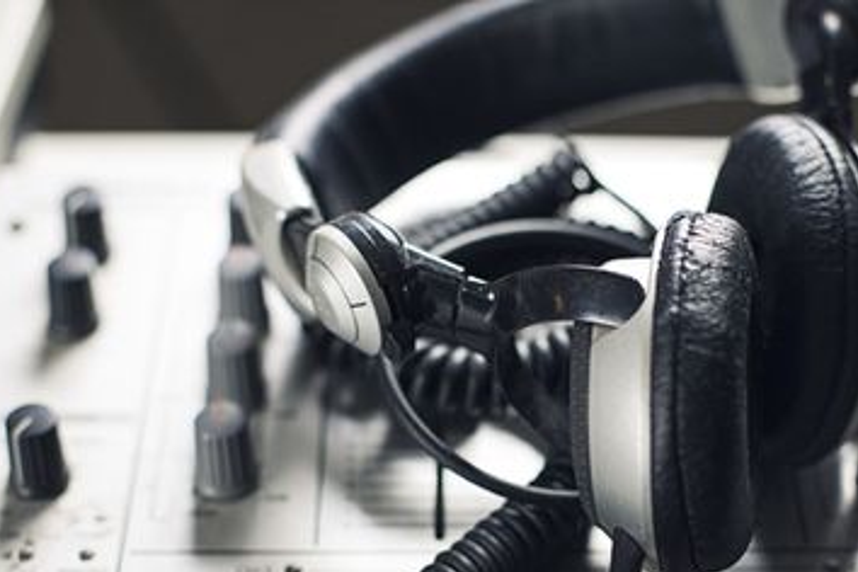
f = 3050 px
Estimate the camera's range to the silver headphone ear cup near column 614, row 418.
26.9 in

